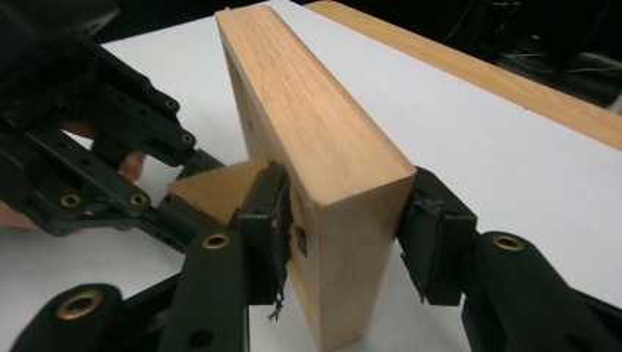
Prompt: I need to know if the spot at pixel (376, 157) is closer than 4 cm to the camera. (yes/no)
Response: No

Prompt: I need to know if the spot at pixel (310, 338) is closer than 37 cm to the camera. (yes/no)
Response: Yes

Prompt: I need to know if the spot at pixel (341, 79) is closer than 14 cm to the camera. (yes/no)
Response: No

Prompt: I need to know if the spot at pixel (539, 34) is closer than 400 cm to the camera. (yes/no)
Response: Yes

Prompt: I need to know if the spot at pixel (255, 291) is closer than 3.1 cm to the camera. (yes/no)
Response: No

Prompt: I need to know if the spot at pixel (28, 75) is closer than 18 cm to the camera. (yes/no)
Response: Yes

